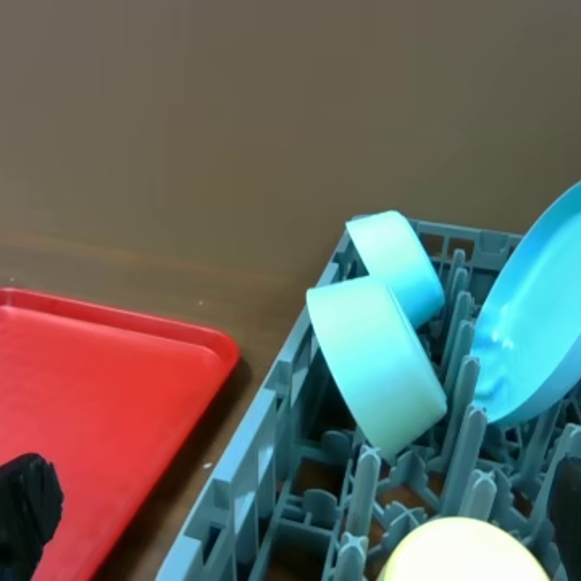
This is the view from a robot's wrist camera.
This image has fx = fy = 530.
lateral delta fingertips to the red tray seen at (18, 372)
[a] 236 mm to the left
[b] 236 mm to the right
=> a
How far must I push the gripper forward so the fingertips line up with the red tray?
[a] 290 mm
[b] 751 mm
[c] 466 mm
=> a
Would you need to slide right to line up with the yellow cup?
[a] Yes
[b] No
=> a
Depth of the yellow cup from the viewer?
[a] 88 mm
[b] 177 mm
=> b
State the up/down offset of the yellow cup from the gripper's pointing line in the gripper's frame.
[a] 83 mm up
[b] 83 mm down
=> b
